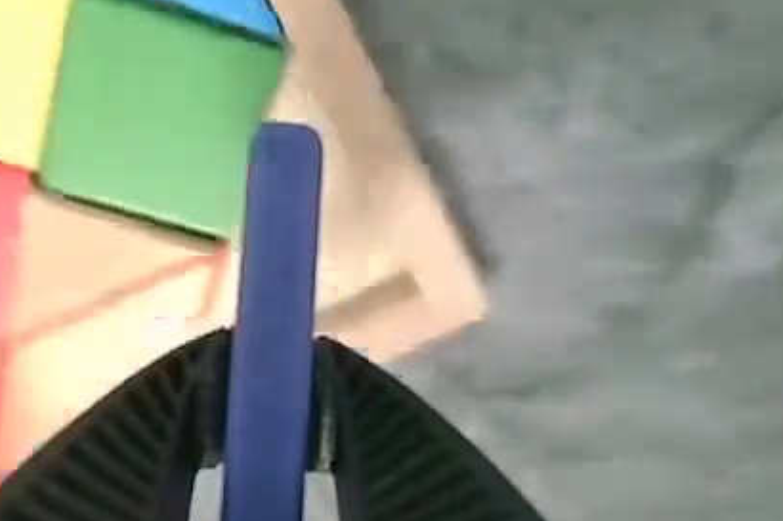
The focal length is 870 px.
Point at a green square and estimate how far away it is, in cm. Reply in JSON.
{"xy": [165, 92], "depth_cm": 15.1}
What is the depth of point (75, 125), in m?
0.154
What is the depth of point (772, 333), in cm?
16.6
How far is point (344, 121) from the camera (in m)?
0.153
